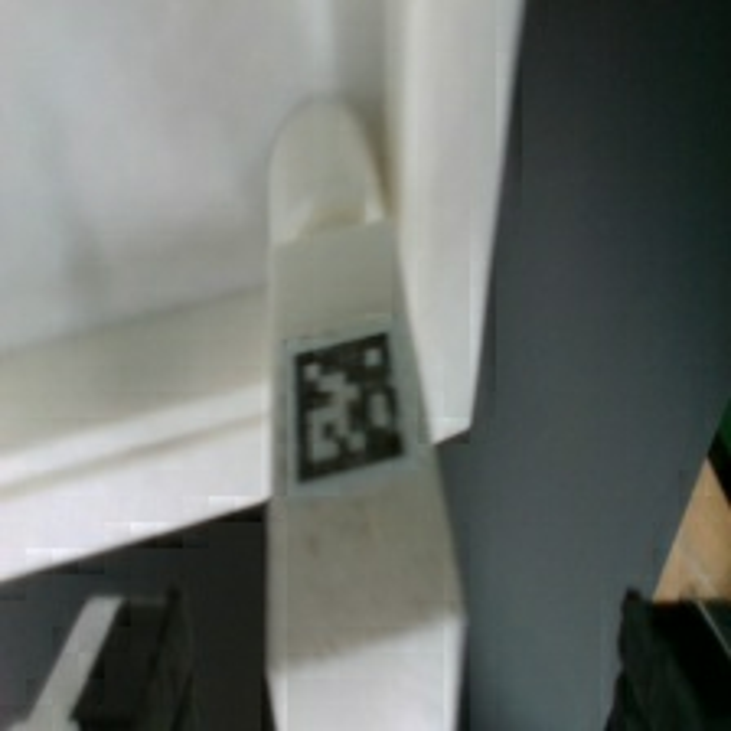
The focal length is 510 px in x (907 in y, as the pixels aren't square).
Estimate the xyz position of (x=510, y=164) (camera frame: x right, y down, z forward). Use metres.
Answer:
(0.047, -0.037, 0.172)

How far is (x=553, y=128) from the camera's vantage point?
17.0cm

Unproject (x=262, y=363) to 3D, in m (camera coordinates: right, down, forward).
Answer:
(-0.033, 0.001, 0.156)

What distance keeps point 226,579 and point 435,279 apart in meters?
0.14

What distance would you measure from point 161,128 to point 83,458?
59 millimetres

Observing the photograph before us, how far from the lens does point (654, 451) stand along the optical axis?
259mm

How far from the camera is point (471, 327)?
0.16 m

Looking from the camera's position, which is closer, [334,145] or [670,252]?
[334,145]

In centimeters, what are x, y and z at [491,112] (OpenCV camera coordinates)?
(3.0, -3.5, 12.9)

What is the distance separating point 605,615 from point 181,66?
29.9 centimetres

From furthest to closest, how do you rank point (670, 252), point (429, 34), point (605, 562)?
point (605, 562) → point (670, 252) → point (429, 34)

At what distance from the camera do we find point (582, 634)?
32.5 centimetres

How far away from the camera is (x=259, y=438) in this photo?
161 millimetres

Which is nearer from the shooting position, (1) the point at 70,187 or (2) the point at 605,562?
(1) the point at 70,187

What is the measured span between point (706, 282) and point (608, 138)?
0.244 feet

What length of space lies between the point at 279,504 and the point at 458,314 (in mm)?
80

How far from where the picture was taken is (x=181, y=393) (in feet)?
0.50

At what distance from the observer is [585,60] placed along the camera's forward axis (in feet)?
0.53

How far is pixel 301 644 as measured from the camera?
7.9 cm

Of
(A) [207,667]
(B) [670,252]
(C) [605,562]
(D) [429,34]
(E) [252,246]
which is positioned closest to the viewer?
(D) [429,34]

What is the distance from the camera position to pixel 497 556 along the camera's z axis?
269mm

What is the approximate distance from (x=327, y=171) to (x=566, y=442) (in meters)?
0.15

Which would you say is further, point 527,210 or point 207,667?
point 207,667
